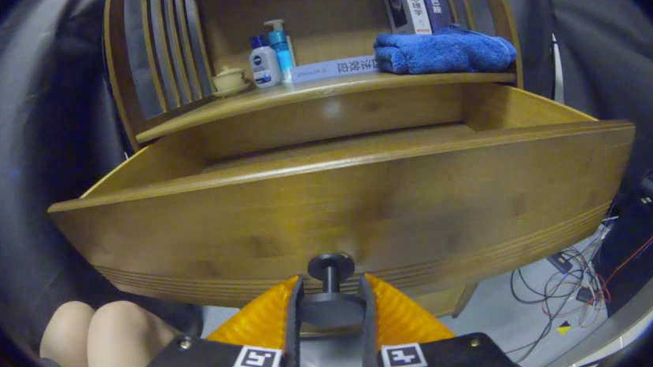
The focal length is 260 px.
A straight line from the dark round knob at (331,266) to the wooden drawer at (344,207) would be 4.3 centimeters long.
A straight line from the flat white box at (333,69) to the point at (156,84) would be 32.3 centimeters long.
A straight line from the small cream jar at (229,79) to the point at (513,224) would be 56.9 centimeters long.
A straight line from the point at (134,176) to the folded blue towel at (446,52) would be 41.8 centimeters long.
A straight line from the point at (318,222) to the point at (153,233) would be 11.4 centimeters long.
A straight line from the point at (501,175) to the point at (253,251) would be 15.4 centimeters long.
